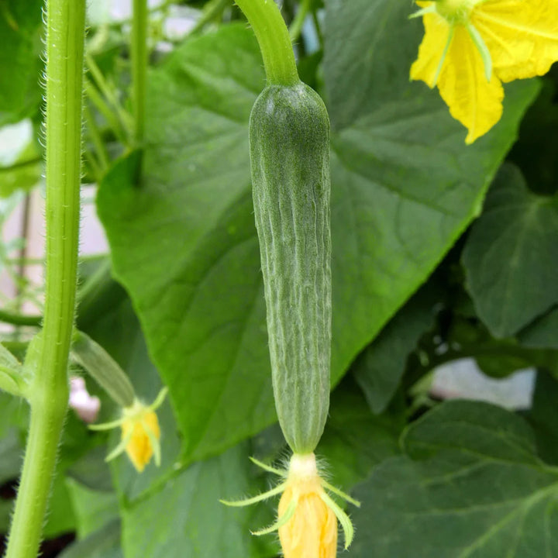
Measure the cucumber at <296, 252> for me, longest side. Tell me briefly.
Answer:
Probably 6.7 cm.
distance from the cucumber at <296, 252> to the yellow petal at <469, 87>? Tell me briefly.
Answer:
Close to 5.6 cm.
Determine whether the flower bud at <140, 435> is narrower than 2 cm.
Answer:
Yes
